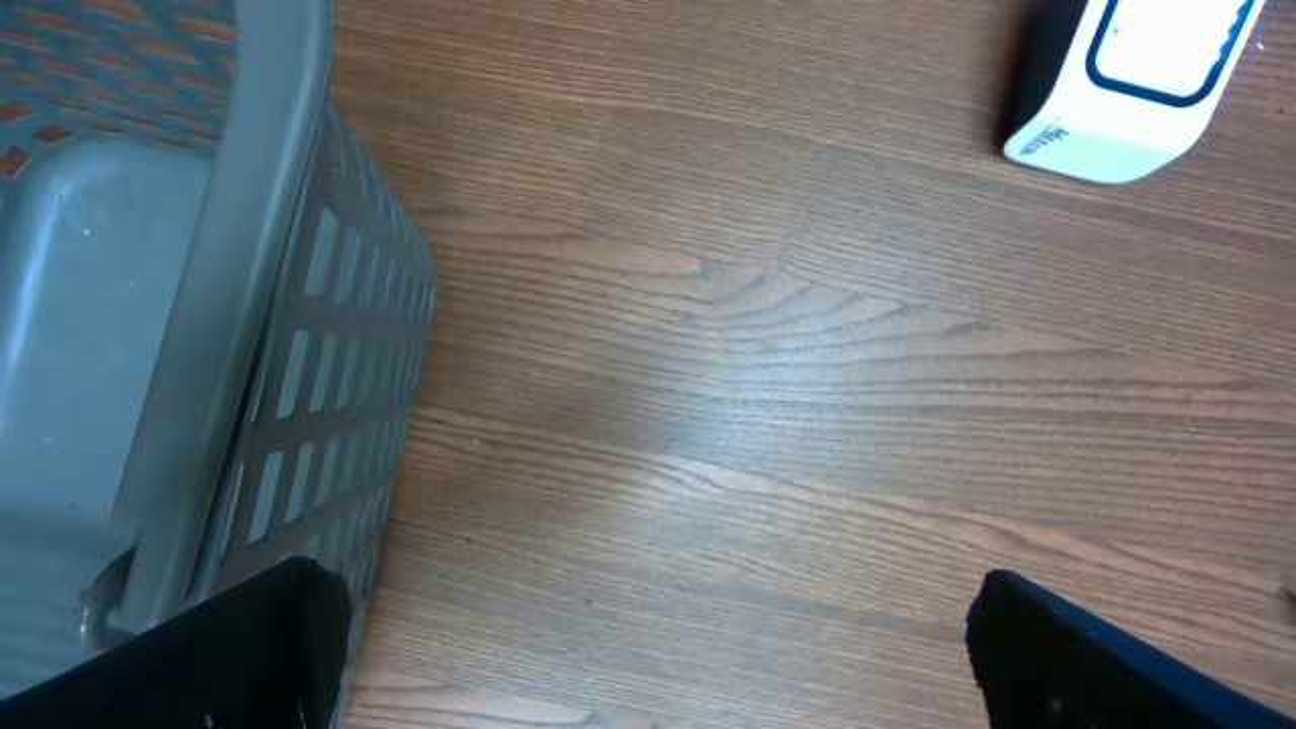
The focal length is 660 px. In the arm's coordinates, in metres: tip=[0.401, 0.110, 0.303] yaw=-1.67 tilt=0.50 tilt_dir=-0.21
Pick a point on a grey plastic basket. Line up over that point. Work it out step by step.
Grey plastic basket: pixel (217, 260)
Spot straight below the gripper: (618, 444)
Error right in the image ≈ -0.075 m
Error up in the image ≈ 0.053 m
Image right, in the arm's axes = (cos(yaw), sin(yaw)) = (cos(-1.67), sin(-1.67)) = (-0.099, -0.995)
Image up, in the arm's axes = (-sin(yaw), cos(yaw)) = (0.995, -0.099)
Move = error right × image right + error up × image up = -0.075 × (-0.099, -0.995) + 0.053 × (0.995, -0.099) = (0.060, 0.069) m
Goal = tip + move = (0.401, 0.110) + (0.060, 0.069) = (0.461, 0.179) m
Length of the move = √(0.060² + 0.069²) = 0.091 m
Lined up before the move (within 0.02 m)? 0.091 ≥ 0.02, so no
